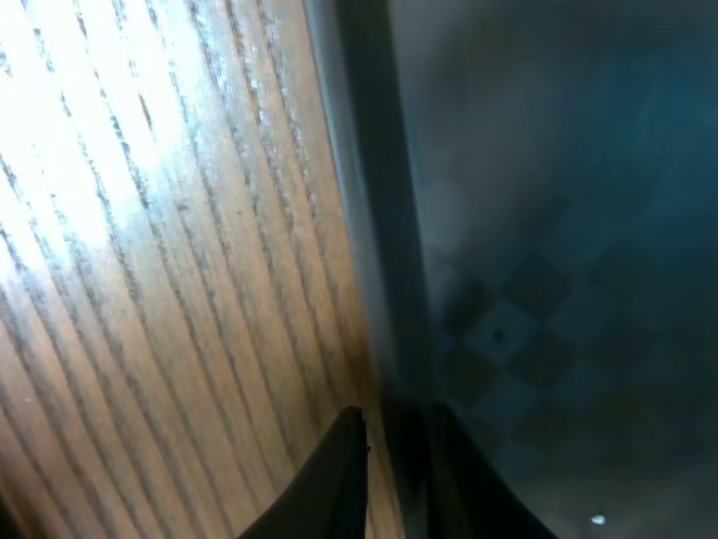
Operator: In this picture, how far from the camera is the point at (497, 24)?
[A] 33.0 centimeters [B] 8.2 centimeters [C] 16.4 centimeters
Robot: B
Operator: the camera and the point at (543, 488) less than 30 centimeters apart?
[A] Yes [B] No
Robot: A
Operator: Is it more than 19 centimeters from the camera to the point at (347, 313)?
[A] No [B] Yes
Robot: A
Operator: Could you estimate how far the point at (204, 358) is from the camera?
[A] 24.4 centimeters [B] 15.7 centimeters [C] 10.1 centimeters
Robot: C
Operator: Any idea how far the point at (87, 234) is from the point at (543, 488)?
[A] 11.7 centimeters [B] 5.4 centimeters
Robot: A
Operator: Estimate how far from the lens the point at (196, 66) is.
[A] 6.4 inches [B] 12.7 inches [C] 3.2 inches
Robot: C
